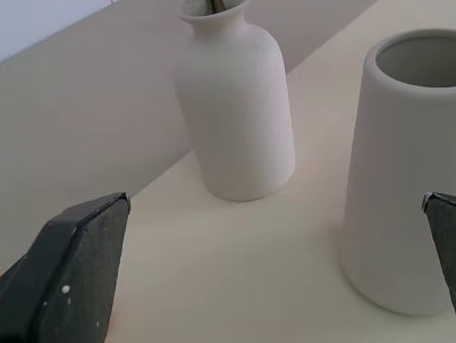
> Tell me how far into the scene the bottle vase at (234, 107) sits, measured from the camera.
11.1 in.
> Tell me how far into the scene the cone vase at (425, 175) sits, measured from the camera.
7.4 in.
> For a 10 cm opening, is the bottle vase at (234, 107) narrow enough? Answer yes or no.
Yes.
